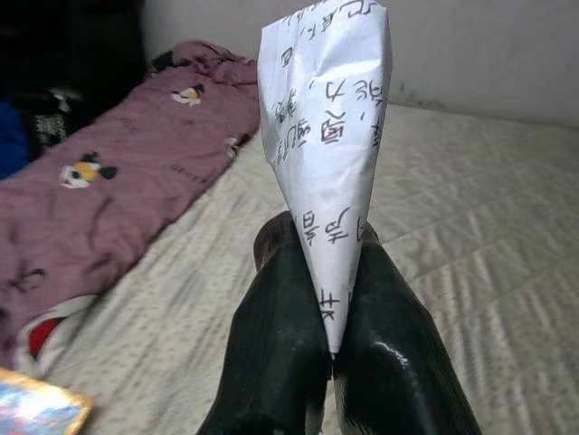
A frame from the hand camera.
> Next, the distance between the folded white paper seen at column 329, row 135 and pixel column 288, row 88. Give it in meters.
Approximately 0.024 m
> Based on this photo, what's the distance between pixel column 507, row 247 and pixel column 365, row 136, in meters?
Approximately 0.763 m
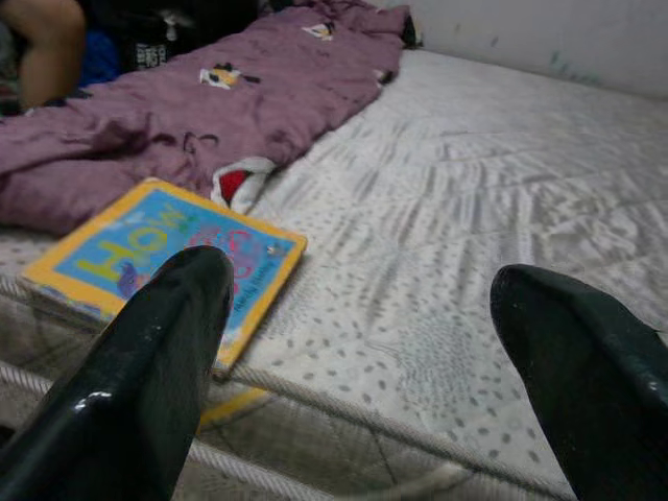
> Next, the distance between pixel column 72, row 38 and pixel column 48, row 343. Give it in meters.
Approximately 0.870 m
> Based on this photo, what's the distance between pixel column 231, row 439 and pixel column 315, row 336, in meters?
Approximately 0.101 m
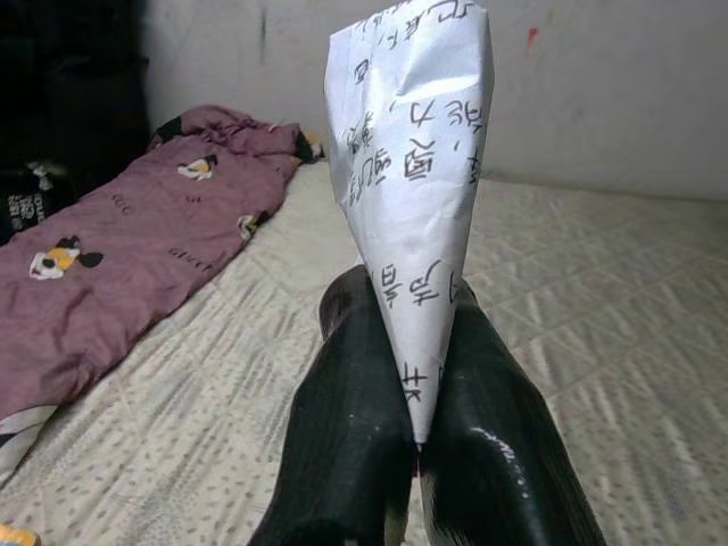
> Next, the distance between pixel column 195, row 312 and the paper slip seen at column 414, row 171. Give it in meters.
Approximately 0.734 m
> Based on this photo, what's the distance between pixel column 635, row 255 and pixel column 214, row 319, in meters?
Approximately 0.862 m
